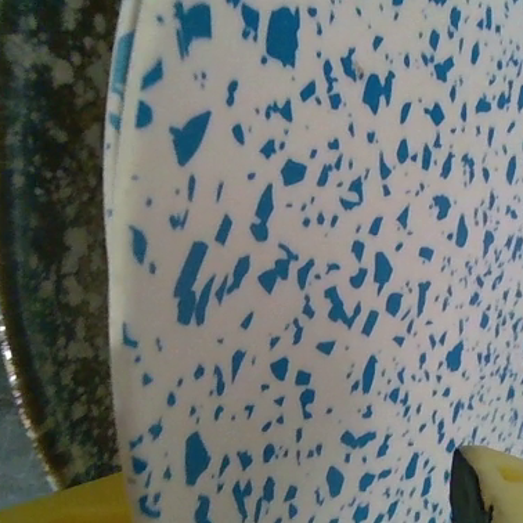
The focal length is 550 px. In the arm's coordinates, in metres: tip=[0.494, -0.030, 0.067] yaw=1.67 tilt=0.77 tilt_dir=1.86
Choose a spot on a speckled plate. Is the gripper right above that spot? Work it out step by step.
Speckled plate: at (403, 260)
Going straight down, the gripper lands at: (296, 451)
Offset right in the image ≈ 0.033 m
Offset up in the image ≈ 0.030 m
Image right, in the arm's axes = (cos(yaw), sin(yaw)) = (cos(1.67), sin(1.67)) = (-0.099, 0.995)
Image up, in the arm's axes = (-sin(yaw), cos(yaw)) = (-0.995, -0.099)
Move = offset right × image right + offset up × image up = 0.033 × (-0.099, 0.995) + 0.030 × (-0.995, -0.099) = (-0.033, 0.030) m
New position = tip + move = (0.494, -0.030) + (-0.033, 0.030) = (0.461, 0.000) m
Distance to move = √((-0.033)² + 0.030²) = 0.045 m
Lined up (within 0.02 m)? 0.045 ≥ 0.02, so no
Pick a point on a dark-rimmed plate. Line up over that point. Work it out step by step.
Dark-rimmed plate: at (36, 219)
Going straight down, the gripper lands at: (296, 451)
Offset right in the image ≈ -0.031 m
Offset up in the image ≈ 0.046 m
Image right, in the arm's axes = (cos(yaw), sin(yaw)) = (cos(1.67), sin(1.67)) = (-0.099, 0.995)
Image up, in the arm's axes = (-sin(yaw), cos(yaw)) = (-0.995, -0.099)
Move = offset right × image right + offset up × image up = -0.031 × (-0.099, 0.995) + 0.046 × (-0.995, -0.099) = (-0.043, -0.035) m
New position = tip + move = (0.494, -0.030) + (-0.043, -0.035) = (0.451, -0.065) m
Distance to move = √((-0.043)² + (-0.035)²) = 0.055 m
Lined up to begin with (within 0.02 m)? 0.055 ≥ 0.02, so no
